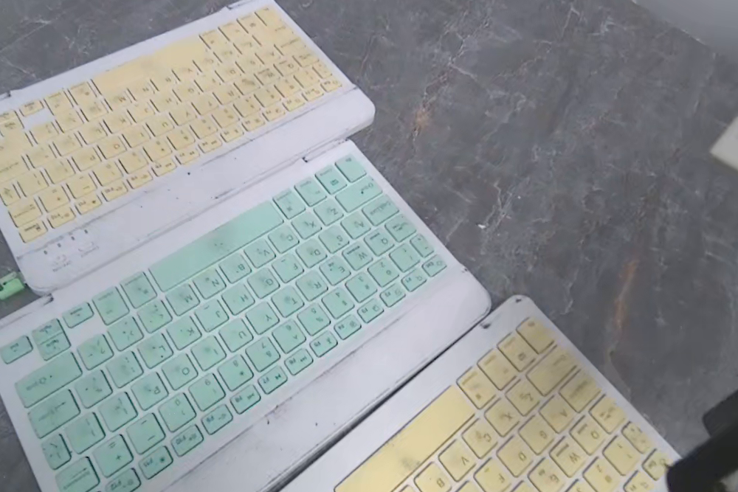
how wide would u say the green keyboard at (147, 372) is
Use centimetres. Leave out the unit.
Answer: 9.7
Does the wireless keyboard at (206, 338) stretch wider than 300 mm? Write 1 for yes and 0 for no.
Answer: 0
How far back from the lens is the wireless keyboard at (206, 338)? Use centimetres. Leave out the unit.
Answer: 26.8
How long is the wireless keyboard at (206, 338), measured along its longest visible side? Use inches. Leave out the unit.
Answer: 9.6
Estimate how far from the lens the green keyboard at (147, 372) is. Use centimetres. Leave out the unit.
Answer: 25.9
